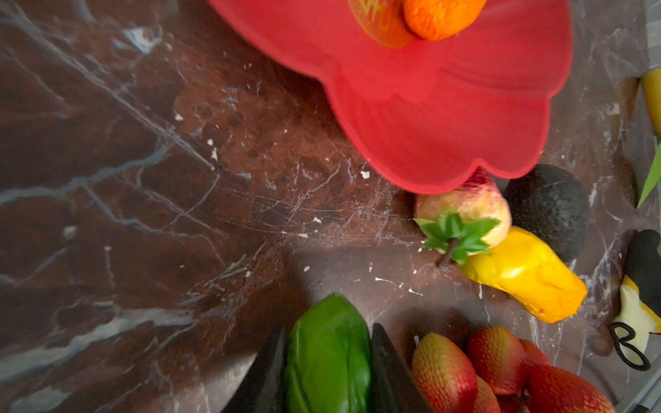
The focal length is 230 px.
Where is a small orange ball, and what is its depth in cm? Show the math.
Location: (437, 19)
Edges: (406, 20), (475, 20)
Size in pixels = 475 - 406 = 69 px
True size ≈ 4.2 cm
Depth = focal length × true size / size in pixels = 230 × 4.2 / 69 = 14.0 cm
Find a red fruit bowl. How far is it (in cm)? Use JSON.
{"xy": [441, 108], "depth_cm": 16.5}
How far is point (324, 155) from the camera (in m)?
0.136
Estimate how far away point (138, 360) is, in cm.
9.7
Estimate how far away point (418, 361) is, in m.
0.143
